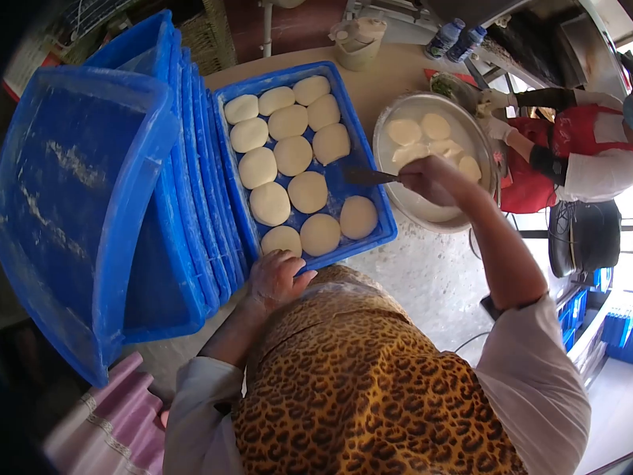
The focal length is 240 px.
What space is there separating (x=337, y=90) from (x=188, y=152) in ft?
1.28

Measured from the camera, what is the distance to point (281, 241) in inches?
20.94

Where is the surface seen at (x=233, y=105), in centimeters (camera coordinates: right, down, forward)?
(-21.2, -31.7, 50.8)

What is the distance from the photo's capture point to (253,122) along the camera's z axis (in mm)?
523

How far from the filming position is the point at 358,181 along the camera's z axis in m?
0.46

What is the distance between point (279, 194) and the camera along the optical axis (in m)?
0.53

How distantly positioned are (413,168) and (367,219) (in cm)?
19.5

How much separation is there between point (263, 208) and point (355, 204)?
0.21 metres

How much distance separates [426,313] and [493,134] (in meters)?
1.21

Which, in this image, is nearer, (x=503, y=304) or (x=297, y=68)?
(x=503, y=304)

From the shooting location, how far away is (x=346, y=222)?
546 mm

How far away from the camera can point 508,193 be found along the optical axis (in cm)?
71.6

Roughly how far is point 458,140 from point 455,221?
28.8 cm

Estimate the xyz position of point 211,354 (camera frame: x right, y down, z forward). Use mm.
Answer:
(-178, 192, 341)

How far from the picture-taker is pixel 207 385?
282 mm

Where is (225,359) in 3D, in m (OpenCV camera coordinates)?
(-0.152, 0.195, 0.338)

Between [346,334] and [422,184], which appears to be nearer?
[346,334]

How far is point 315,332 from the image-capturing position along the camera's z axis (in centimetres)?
32.0

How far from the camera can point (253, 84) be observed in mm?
487

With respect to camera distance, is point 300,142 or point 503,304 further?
point 300,142

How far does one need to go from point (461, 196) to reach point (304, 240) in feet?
1.12
